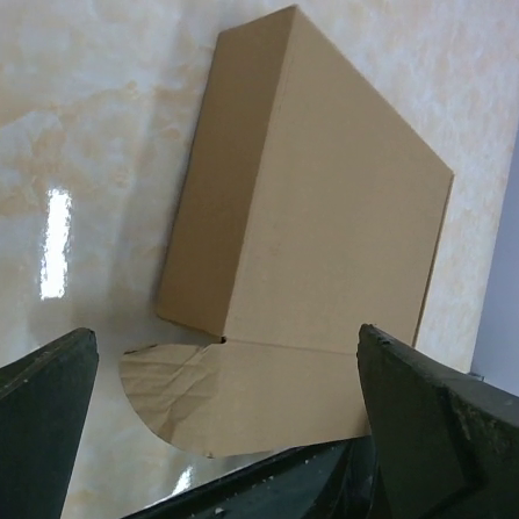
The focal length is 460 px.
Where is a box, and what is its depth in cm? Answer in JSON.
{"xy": [310, 217], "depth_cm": 27.5}
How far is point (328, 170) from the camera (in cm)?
27.9
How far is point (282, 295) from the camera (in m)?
0.265
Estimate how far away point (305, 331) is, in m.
0.284
